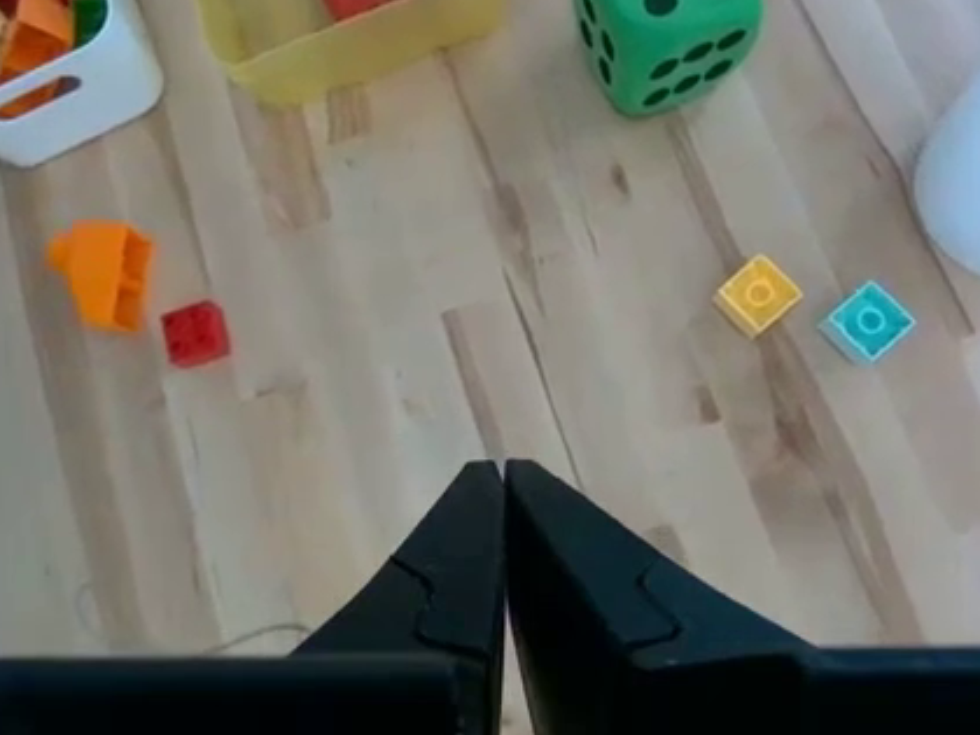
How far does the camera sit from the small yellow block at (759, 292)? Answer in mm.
412mm
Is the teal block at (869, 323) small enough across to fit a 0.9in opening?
no
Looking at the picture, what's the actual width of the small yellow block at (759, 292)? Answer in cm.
3.8cm
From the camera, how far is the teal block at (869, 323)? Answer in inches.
16.0in
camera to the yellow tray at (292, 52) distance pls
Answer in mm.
433mm
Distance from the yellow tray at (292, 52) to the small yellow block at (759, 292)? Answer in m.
0.293m
